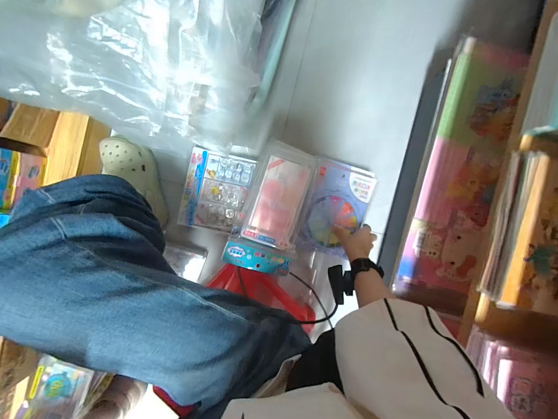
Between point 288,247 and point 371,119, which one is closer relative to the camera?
point 288,247

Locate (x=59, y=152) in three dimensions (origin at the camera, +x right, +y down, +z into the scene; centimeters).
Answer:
(-53.1, -13.8, 61.3)

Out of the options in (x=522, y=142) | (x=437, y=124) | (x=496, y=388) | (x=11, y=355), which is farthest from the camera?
(x=437, y=124)

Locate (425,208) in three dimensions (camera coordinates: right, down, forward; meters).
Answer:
(0.339, -0.001, 0.587)

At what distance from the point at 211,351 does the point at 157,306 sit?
85mm

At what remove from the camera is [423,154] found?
622mm

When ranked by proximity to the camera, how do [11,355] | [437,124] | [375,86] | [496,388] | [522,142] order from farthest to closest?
[375,86] > [437,124] > [11,355] > [522,142] > [496,388]

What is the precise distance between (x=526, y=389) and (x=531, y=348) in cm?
5.5

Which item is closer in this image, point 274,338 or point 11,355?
point 274,338

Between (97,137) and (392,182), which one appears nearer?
(97,137)

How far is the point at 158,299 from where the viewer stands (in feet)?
0.973

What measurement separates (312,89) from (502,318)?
0.651 metres

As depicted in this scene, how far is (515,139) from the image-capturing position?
396 mm

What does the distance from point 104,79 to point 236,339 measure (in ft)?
1.125

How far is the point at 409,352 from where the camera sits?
22.6 cm

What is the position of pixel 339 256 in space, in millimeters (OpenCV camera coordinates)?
(146, 115, 612)

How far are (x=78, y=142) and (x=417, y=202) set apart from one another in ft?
2.701

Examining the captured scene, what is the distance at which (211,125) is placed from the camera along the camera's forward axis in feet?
1.280

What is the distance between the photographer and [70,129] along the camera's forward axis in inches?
23.88

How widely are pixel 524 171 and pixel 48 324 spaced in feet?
1.979

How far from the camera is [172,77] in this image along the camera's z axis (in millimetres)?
289

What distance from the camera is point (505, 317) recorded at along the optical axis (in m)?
0.361

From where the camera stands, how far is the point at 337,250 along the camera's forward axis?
0.616m
